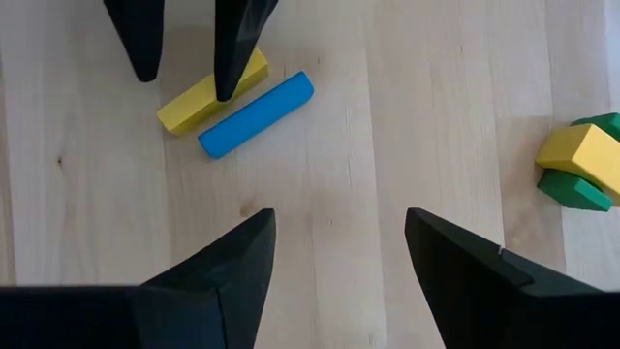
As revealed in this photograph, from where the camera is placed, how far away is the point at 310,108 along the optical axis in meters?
0.215

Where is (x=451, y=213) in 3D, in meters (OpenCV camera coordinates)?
(0.104, 0.027, 0.224)

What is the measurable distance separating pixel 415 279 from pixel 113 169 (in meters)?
0.217

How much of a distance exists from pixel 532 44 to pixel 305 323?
26.3 centimetres

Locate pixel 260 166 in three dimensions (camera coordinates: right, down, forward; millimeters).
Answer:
(-32, -6, 211)

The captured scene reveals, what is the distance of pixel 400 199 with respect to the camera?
221 millimetres

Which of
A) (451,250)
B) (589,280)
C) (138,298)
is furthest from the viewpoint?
(589,280)

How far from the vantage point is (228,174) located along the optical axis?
0.209 meters

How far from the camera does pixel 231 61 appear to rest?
0.154m

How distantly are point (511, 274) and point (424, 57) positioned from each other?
0.199 metres

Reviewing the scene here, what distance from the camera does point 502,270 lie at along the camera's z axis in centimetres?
6.3

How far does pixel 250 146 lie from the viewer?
0.211 metres

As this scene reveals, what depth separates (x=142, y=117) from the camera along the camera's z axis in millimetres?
204

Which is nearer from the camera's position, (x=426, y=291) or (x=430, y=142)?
(x=426, y=291)

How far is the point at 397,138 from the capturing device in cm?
22.1

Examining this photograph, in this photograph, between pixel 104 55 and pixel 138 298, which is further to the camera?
pixel 104 55

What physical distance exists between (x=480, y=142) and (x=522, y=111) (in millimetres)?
41

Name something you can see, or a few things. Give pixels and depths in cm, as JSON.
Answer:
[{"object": "green block", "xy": [573, 190], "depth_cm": 20.5}]
